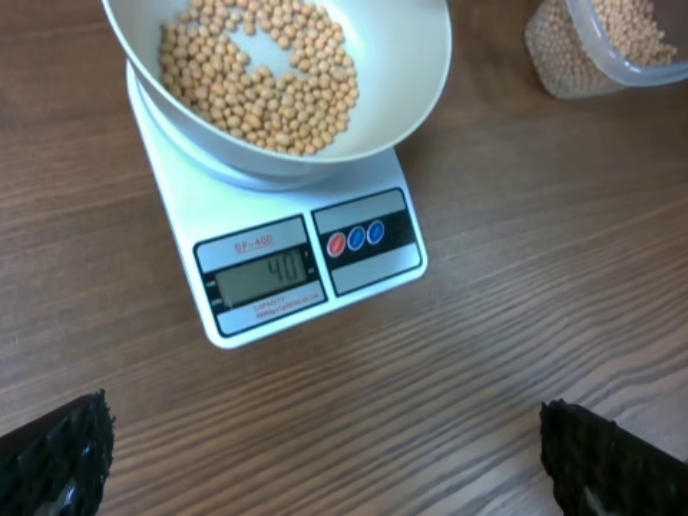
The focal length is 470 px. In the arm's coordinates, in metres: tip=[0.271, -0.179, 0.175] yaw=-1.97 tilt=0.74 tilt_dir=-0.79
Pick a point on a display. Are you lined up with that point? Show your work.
Display: pixel (265, 277)
Going straight down, the gripper lands at: (227, 383)
Offset right in the picture ≈ 0.017 m
Offset up in the picture ≈ 0.060 m
Picture right, in the arm's axes = (cos(yaw), sin(yaw)) = (cos(-1.97), sin(-1.97)) = (-0.389, -0.921)
Picture up, in the arm's axes = (-sin(yaw), cos(yaw)) = (0.921, -0.389)
Move = offset right × picture right + offset up × picture up = 0.017 × (-0.389, -0.921) + 0.060 × (0.921, -0.389) = (0.049, -0.039) m
Goal = tip + move = (0.271, -0.179) + (0.049, -0.039) = (0.320, -0.218) m
Distance to move = √(0.049² + (-0.039)²) = 0.063 m
Lined up (within 0.02 m)? 0.063 ≥ 0.02, so no
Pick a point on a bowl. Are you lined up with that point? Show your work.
Bowl: pixel (399, 30)
Going straight down, the gripper lands at: (227, 383)
Offset right in the picture ≈ 0.076 m
Offset up in the picture ≈ 0.199 m
Picture right, in the arm's axes = (cos(yaw), sin(yaw)) = (cos(-1.97), sin(-1.97)) = (-0.389, -0.921)
Picture up, in the arm's axes = (-sin(yaw), cos(yaw)) = (0.921, -0.389)
Move = offset right × picture right + offset up × picture up = 0.076 × (-0.389, -0.921) + 0.199 × (0.921, -0.389) = (0.154, -0.147) m
Goal = tip + move = (0.271, -0.179) + (0.154, -0.147) = (0.425, -0.326) m
Distance to move = √(0.154² + (-0.147)²) = 0.213 m
Lined up (within 0.02 m)? 0.213 ≥ 0.02, so no
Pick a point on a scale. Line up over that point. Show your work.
Scale: pixel (294, 248)
Going straight down, the gripper lands at: (227, 383)
Offset right in the picture ≈ 0.033 m
Offset up in the picture ≈ 0.079 m
Picture right, in the arm's axes = (cos(yaw), sin(yaw)) = (cos(-1.97), sin(-1.97)) = (-0.389, -0.921)
Picture up, in the arm's axes = (-sin(yaw), cos(yaw)) = (0.921, -0.389)
Move = offset right × picture right + offset up × picture up = 0.033 × (-0.389, -0.921) + 0.079 × (0.921, -0.389) = (0.060, -0.061) m
Goal = tip + move = (0.271, -0.179) + (0.060, -0.061) = (0.331, -0.240) m
Distance to move = √(0.060² + (-0.061)²) = 0.086 m
Lined up already (within 0.02 m)? 0.086 ≥ 0.02, so no
